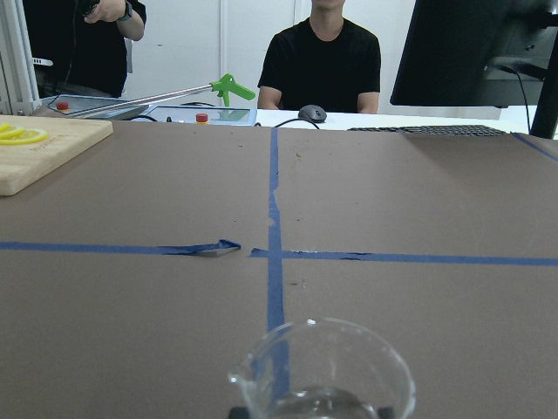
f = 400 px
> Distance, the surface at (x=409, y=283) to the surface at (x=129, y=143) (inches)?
16.2 inches.
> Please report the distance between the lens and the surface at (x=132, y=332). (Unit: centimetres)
21.8 centimetres.
